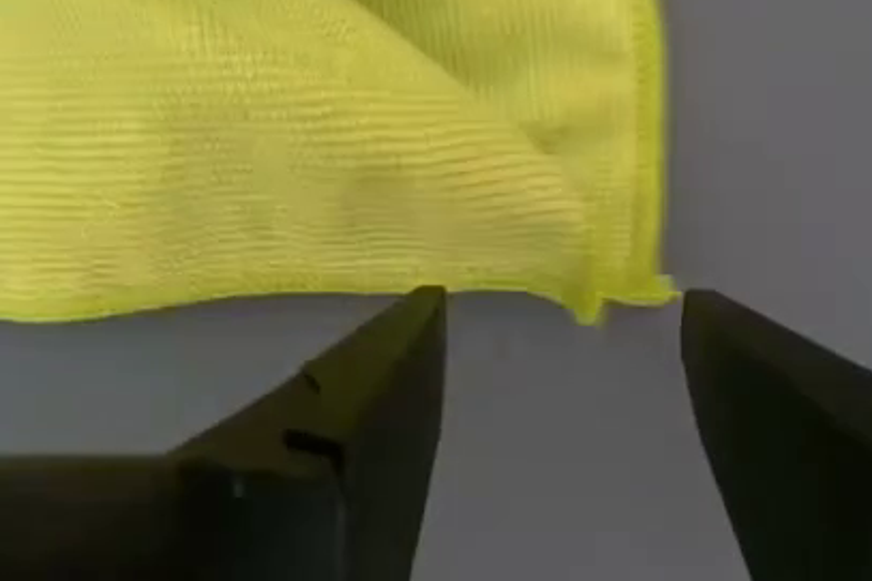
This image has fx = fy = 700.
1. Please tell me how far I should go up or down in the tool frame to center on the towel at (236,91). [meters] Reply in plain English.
For the arm to point straight at the towel at (236,91), its up/down shift in the gripper's own frame is 0.035 m up.
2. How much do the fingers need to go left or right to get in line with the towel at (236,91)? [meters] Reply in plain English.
Compared with the fingertips, the towel at (236,91) sits off to the side by 0.049 m to the left.
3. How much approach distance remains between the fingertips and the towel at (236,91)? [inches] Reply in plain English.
Counting only the direction the gripper points, the towel at (236,91) is ahead of the jaw tips by 0.3 in.
